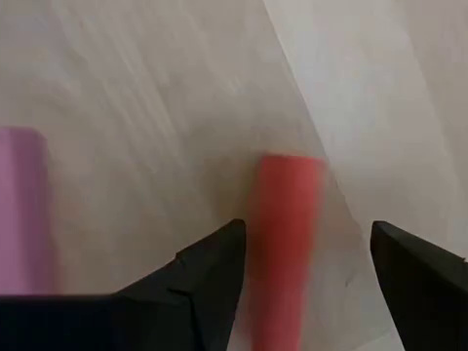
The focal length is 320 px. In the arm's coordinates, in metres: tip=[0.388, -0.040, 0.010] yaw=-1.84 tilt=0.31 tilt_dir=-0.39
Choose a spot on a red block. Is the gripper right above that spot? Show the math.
Red block: at (287, 234)
Going straight down, the gripper lands at: (309, 225)
Offset right in the picture ≈ -0.008 m
Offset up in the picture ≈ -0.003 m
Picture right, in the arm's axes = (cos(yaw), sin(yaw)) = (cos(-1.84), sin(-1.84)) = (-0.266, -0.964)
Picture up, in the arm's axes = (-sin(yaw), cos(yaw)) = (0.964, -0.266)
Move = offset right × picture right + offset up × picture up = -0.008 × (-0.266, -0.964) + (-0.003) × (0.964, -0.266) = (-0.001, 0.009) m
New position = tip + move = (0.388, -0.040) + (-0.001, 0.009) = (0.387, -0.031) m
Length of the move = √((-0.001)² + 0.009²) = 0.009 m
Lined up (within 0.02 m)? 0.009 < 0.02, so yes
